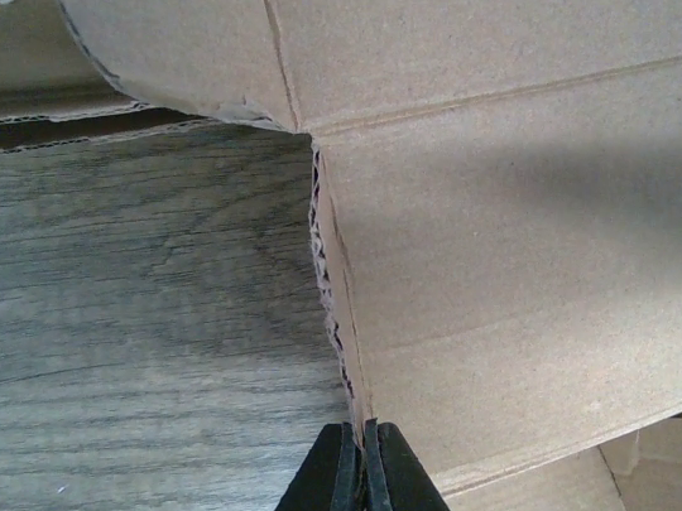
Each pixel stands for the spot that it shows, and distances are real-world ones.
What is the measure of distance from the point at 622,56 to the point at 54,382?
197 millimetres

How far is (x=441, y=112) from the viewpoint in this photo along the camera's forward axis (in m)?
0.10

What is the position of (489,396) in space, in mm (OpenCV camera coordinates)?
(37, 35, 121)

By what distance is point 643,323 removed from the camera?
0.13 m

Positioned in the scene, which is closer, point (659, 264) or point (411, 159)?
point (411, 159)

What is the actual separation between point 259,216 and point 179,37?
0.12 metres

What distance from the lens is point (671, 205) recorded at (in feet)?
0.39

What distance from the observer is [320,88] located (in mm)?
87

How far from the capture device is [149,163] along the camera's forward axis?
19.4 centimetres

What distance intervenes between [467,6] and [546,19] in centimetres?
1.8

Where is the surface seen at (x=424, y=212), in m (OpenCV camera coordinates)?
(0.017, -0.009, 0.101)

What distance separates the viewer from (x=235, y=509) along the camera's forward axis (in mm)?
177

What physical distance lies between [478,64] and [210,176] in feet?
0.42

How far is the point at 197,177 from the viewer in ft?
0.64

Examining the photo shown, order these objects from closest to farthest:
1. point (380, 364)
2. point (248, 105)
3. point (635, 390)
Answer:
1. point (248, 105)
2. point (380, 364)
3. point (635, 390)

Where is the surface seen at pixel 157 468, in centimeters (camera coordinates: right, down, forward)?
(-6.6, 7.6, 17.6)

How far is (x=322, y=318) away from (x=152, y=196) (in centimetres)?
8.0

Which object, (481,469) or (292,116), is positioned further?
(481,469)

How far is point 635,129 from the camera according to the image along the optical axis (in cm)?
11.0

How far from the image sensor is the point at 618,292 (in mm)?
122

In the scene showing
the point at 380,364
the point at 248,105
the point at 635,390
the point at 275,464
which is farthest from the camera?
the point at 275,464

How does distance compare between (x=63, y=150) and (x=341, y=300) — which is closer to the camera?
(x=341, y=300)
